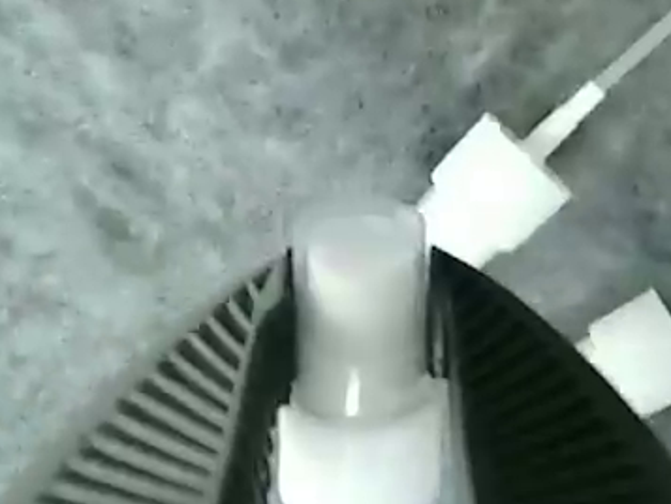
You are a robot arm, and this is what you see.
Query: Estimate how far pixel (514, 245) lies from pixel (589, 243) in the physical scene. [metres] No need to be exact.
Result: 0.02 meters
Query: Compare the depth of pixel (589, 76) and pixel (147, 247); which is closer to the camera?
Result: Pixel (589, 76)
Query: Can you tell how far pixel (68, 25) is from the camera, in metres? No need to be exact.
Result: 0.17 meters
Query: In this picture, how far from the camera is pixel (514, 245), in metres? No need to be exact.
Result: 0.16 meters
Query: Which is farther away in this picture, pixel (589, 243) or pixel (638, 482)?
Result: Pixel (589, 243)
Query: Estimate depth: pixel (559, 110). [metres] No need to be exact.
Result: 0.16 meters
